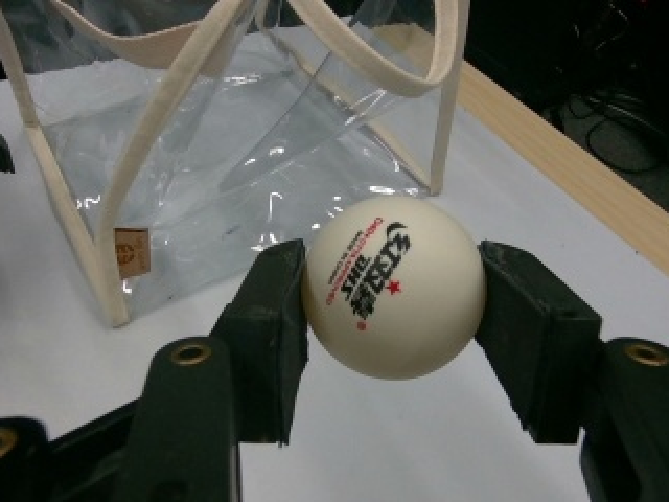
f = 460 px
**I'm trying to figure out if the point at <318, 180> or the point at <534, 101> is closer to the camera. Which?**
The point at <318, 180>

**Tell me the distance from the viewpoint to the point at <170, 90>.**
~199mm

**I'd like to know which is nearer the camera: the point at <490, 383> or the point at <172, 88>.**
The point at <172, 88>

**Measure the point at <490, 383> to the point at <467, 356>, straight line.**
~20mm

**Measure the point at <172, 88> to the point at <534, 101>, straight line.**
~1597mm

